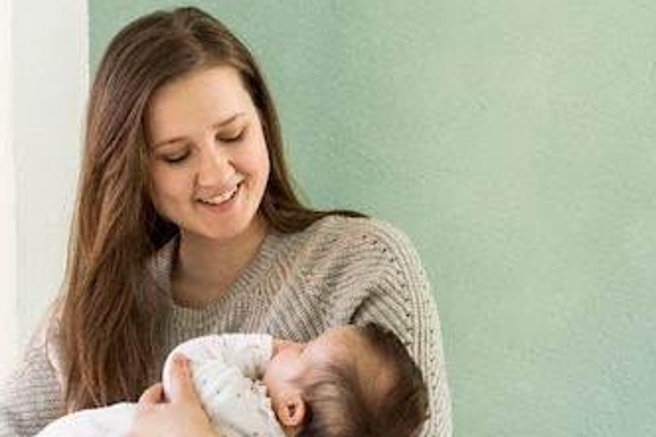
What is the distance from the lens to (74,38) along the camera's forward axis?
7.50 ft

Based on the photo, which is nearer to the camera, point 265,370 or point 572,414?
point 265,370

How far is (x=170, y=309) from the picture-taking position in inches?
78.7

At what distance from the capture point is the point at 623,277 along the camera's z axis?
7.26ft

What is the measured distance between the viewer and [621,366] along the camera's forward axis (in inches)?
87.3

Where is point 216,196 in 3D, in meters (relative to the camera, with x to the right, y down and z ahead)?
(-0.14, -0.03, 1.89)

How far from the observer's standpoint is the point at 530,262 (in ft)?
7.32

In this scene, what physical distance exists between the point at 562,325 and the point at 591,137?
29cm

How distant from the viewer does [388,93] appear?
2.25 meters

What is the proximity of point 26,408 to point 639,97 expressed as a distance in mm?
1000

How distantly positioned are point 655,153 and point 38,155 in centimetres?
94

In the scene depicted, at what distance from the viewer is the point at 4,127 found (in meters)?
2.25

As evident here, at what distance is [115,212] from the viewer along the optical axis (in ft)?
6.41

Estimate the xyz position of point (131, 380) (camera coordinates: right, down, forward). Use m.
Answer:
(-0.25, 0.21, 1.91)

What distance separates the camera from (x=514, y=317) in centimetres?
224

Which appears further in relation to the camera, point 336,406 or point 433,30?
point 433,30

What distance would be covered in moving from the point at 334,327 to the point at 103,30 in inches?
29.5

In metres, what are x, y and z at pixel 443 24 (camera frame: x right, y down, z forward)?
(0.18, -0.30, 2.24)

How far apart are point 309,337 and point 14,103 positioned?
2.20 ft

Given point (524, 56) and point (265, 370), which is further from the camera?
point (524, 56)

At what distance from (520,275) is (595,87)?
1.01ft
